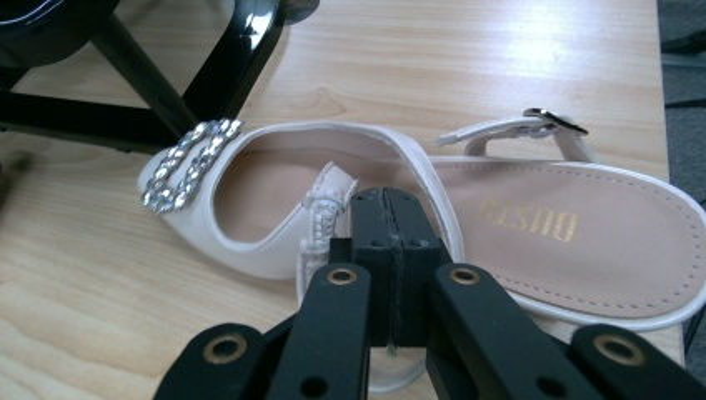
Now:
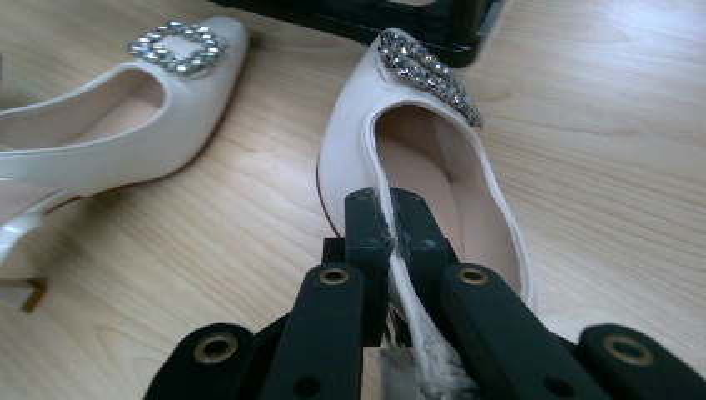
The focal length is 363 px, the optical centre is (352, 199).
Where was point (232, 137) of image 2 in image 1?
out of view
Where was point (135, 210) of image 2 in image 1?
out of view
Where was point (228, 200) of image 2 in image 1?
out of view
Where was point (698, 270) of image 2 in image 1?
hidden
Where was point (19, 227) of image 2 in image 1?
out of view
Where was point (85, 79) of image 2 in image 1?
out of view
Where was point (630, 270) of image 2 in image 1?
hidden
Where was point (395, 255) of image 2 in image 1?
moved
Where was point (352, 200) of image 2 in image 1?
on the gripper
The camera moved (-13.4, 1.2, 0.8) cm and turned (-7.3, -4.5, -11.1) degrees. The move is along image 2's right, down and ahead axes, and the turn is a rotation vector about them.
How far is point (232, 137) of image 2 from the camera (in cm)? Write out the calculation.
Match in image 1: out of view, so can't triangulate
Estimated depth ≈ 23.0 cm
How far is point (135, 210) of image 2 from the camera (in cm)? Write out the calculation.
Match in image 1: out of view, so can't triangulate
Estimated depth ≈ 22.0 cm
